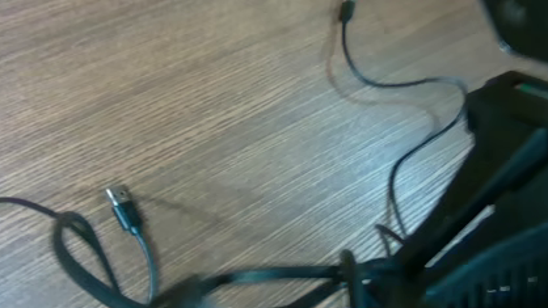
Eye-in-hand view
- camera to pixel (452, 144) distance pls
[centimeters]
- approx. 37.3 cm
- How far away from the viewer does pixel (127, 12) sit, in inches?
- approx. 12.6 in
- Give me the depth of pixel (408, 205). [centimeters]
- approx. 34.4 cm
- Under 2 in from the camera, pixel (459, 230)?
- no
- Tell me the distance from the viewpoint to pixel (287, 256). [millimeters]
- approx. 307 mm
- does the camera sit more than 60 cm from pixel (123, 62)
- no
